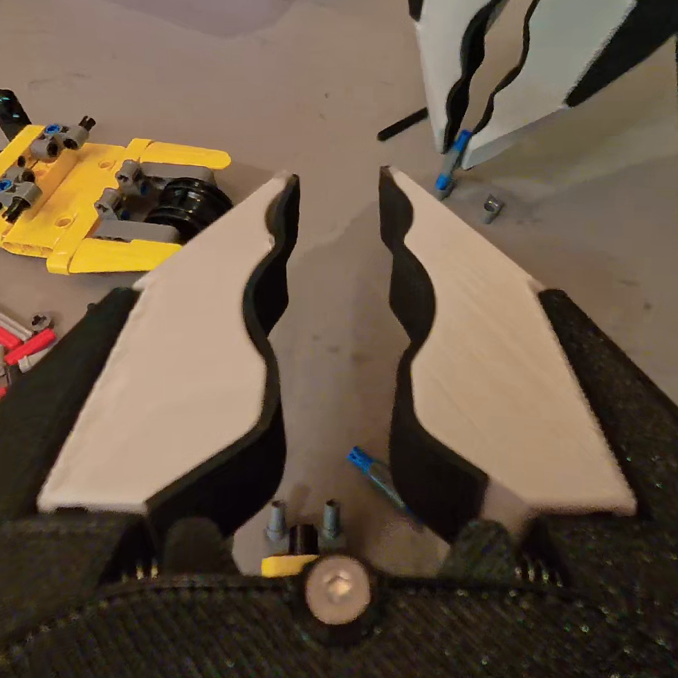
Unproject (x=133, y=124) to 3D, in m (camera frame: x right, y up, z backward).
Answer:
(-0.097, 0.102, -0.251)

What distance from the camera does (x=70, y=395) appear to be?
7.9 cm

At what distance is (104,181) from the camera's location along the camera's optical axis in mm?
212

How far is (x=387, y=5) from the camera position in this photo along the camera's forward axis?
13.24 inches

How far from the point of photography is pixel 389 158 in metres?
0.268

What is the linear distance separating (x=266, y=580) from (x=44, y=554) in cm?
2.4

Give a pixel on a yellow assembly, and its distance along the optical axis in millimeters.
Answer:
(86,205), 205 millimeters

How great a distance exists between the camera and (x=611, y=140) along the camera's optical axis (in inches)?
12.11

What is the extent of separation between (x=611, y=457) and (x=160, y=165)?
0.196 m

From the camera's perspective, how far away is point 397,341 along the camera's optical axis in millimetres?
222

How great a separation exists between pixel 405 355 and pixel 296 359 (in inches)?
1.58

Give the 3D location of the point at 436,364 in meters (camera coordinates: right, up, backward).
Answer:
(0.014, -0.003, -0.083)

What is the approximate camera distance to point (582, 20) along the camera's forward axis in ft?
0.495

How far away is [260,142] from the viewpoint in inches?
10.19
